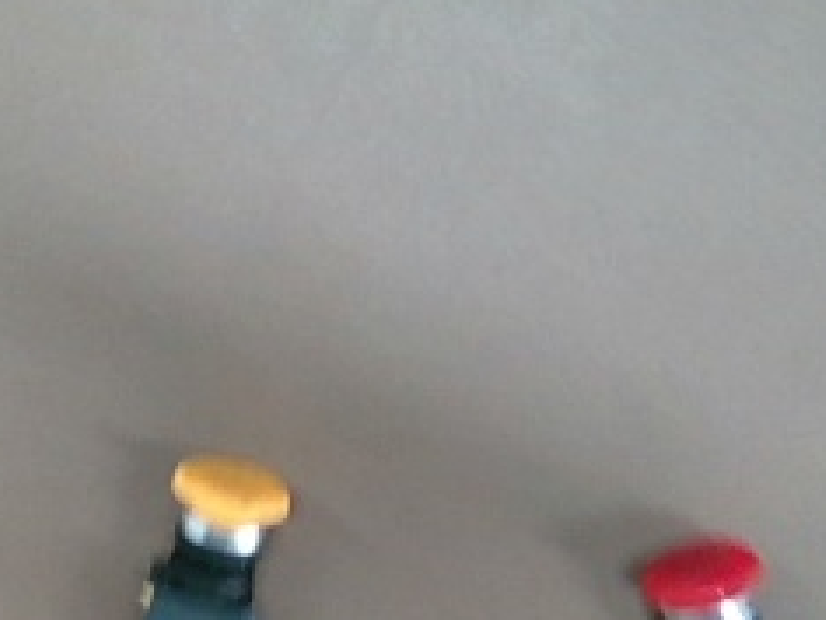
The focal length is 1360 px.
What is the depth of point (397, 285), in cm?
44.0
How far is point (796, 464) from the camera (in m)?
0.443
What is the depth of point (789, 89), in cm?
41.9
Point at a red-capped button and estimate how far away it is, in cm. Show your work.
Location: (712, 572)
Edge pixels: (641, 590), (760, 560)
Size in the image = √((760 − 641)² + (590 − 560)²) = 123 px
True size ≈ 3.9 cm
Distance = focal length × true size / size in the image = 1360 × 3.9 / 123 = 43.1 cm
